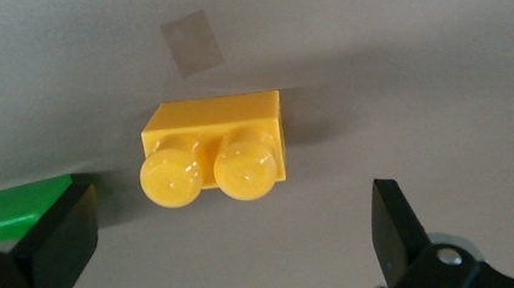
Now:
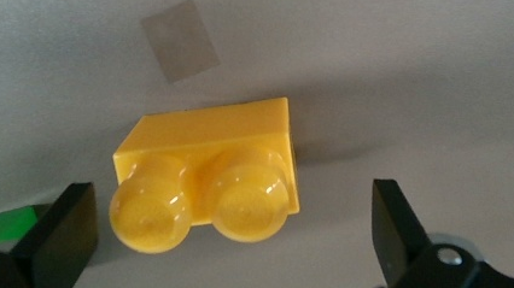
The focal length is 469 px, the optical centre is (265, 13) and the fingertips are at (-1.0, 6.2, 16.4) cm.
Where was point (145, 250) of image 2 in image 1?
[168, 204]
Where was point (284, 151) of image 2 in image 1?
[274, 132]
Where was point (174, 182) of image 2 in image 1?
[189, 154]
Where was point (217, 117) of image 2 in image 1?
[222, 105]
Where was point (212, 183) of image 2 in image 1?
[219, 156]
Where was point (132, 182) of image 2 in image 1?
[156, 154]
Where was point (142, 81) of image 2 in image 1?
[161, 75]
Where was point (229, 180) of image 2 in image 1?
[231, 153]
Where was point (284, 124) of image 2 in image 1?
[275, 111]
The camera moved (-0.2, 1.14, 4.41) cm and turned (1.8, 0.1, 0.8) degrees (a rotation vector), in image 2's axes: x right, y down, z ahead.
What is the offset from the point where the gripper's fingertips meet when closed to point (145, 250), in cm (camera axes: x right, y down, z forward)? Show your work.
Match in image 1: (168, 204)
Lens distortion: small
Corrected for the turn = (168, 204) rotated by (-1.8, -0.1, -0.8) degrees = (169, 223)
Disparity in y = 223 − 250 = -27 px
Pixels from centre = 223 − 13 = 210 px
Depth = (focal length × move down − pixels from centre × move ahead) ÷ disparity = (469 × 1.14 − 210 × 4.41) ÷ (-27) = (534.66 − 926.1) ÷ (-27) = -391.44 ÷ (-27) = 14.5 cm
Right of the camera = (x − centre x) × depth ÷ focal length = (145 − 265) × 14.5 ÷ 469 = -3.7 cm
Down from the camera = (y − centre y) × depth ÷ focal length = (250 − 13) × 14.5 ÷ 469 = 7.3 cm
From the fingertips = (right, down, depth) − fingertips = (-3.7, 7.3, 14.5) − (-1.0, 6.2, 16.4) = (-2.7, 1.1, -1.9) cm
Between the fingers? maybe
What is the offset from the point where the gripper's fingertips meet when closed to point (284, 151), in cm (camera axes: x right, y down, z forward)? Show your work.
Match in image 1: (274, 132)
Lens distortion: small
Corrected for the turn = (274, 132) rotated by (-1.8, -0.1, -0.8) degrees = (275, 148)
Disparity in x = 275 − 284 = -9 px, too small to triangulate
Depth by eye ≈ 16.2 cm
Right of the camera = (x − centre x) × depth ÷ focal length = (284 − 265) × 16.2 ÷ 469 = 0.7 cm
Down from the camera = (y − centre y) × depth ÷ focal length = (151 − 13) × 16.2 ÷ 469 = 4.8 cm
From the fingertips = (right, down, depth) − fingertips = (0.7, 4.8, 16.2) − (-1.0, 6.2, 16.4) = (1.7, -1.4, -0.2) cm
Between the fingers? maybe
